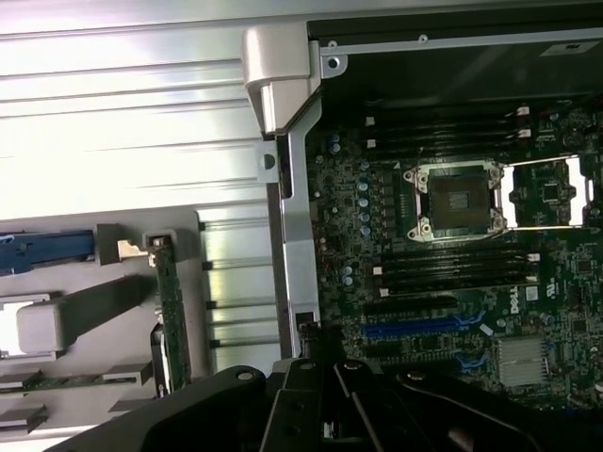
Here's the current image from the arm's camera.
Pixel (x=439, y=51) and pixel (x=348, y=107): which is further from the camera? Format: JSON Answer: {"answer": "pixel (x=348, y=107)"}
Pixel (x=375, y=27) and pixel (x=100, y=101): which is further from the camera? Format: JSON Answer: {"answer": "pixel (x=100, y=101)"}
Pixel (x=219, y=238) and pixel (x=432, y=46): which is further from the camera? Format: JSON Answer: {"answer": "pixel (x=219, y=238)"}
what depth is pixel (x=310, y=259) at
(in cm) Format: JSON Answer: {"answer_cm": 20.3}
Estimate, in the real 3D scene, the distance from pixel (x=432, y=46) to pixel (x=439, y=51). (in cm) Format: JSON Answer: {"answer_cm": 1.0}
